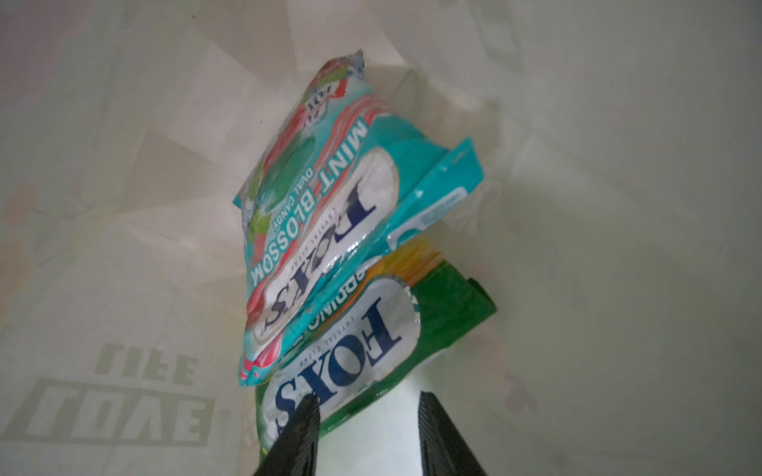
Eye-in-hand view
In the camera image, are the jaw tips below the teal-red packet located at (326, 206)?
yes
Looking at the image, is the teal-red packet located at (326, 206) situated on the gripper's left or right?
left
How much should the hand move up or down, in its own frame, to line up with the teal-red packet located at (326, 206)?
up by 2.2 in
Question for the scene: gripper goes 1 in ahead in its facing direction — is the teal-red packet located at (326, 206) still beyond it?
yes
